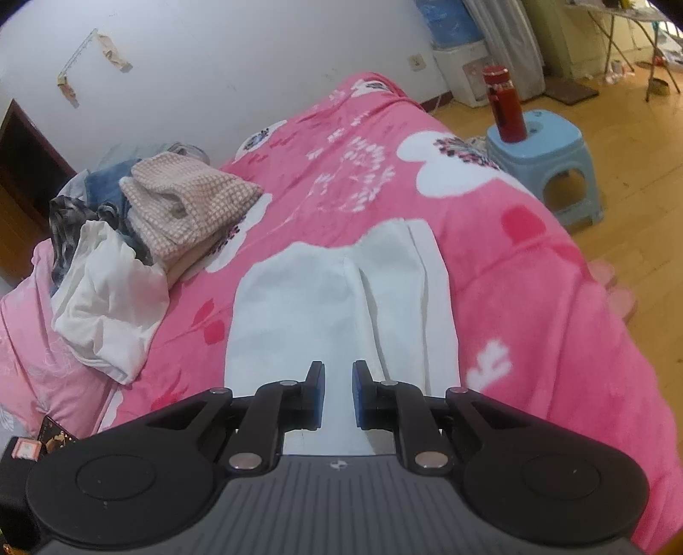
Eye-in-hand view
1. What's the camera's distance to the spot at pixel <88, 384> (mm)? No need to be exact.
~460 mm.
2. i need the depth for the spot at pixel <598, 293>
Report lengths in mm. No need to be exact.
~185 mm.
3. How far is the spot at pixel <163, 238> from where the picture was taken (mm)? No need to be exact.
~520 mm.
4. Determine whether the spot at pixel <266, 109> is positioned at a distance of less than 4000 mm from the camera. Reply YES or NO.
YES.
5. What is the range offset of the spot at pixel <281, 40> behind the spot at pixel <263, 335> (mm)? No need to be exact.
~1013 mm.
